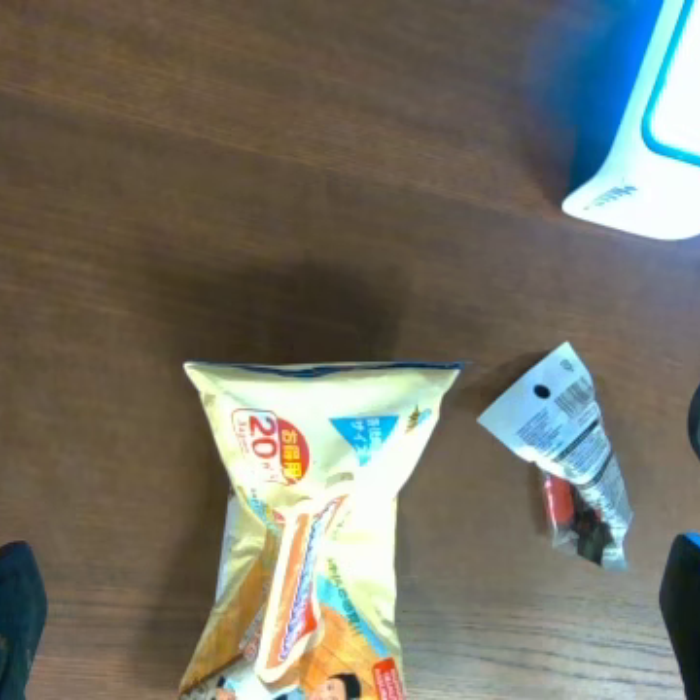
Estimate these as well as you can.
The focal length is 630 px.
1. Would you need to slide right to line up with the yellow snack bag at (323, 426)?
nope
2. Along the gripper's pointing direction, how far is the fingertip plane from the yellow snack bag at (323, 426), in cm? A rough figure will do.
roughly 17 cm
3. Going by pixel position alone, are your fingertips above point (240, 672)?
yep
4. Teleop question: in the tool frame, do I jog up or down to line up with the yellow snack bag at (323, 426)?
down
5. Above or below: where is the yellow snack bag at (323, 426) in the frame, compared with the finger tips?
above
